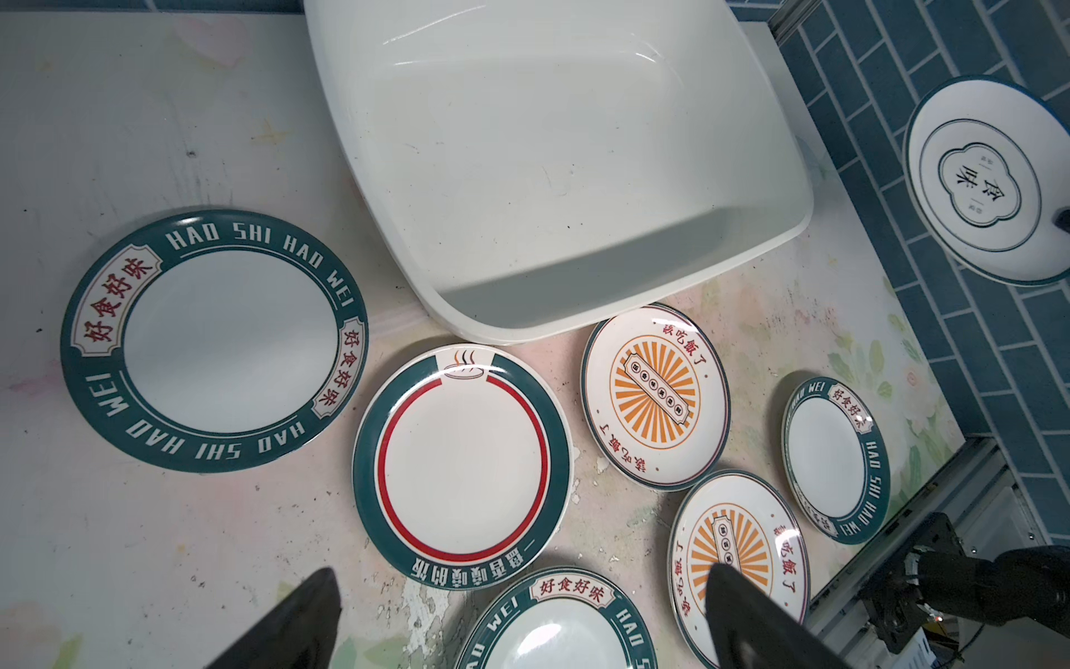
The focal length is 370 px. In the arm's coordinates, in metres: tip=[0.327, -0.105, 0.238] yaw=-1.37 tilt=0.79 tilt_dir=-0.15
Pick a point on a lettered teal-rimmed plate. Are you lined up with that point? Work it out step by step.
Lettered teal-rimmed plate: at (562, 619)
Where the gripper would land if it went straight down: (423, 507)
Error right in the image ≈ 0.119 m
Error up in the image ≈ -0.087 m
Image right, in the arm's axes = (cos(yaw), sin(yaw)) = (cos(-1.37), sin(-1.37)) = (0.199, -0.980)
Image up, in the arm's axes = (-sin(yaw), cos(yaw)) = (0.980, 0.199)
Move = error right · image right + error up · image up = 0.119 · (0.199, -0.980) + (-0.087) · (0.980, 0.199) = (-0.062, -0.134) m
Goal = tip + move = (0.327, -0.105) + (-0.062, -0.134) = (0.265, -0.239) m
Distance to move = √((-0.062)² + (-0.134)²) = 0.148 m
Lined up (within 0.02 m)? 0.148 ≥ 0.02, so no
